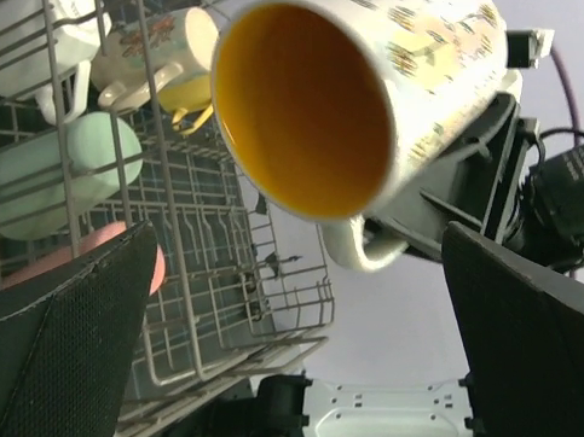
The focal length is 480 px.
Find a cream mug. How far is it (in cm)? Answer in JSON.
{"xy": [347, 82], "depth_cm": 19.9}
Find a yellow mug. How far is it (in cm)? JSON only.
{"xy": [185, 98], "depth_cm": 65.3}
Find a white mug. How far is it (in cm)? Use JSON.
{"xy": [16, 70], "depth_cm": 40.0}
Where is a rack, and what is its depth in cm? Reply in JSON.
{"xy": [237, 309], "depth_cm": 76.2}
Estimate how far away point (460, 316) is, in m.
0.137
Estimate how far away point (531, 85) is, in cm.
78.4
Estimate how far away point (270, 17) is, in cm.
16.2
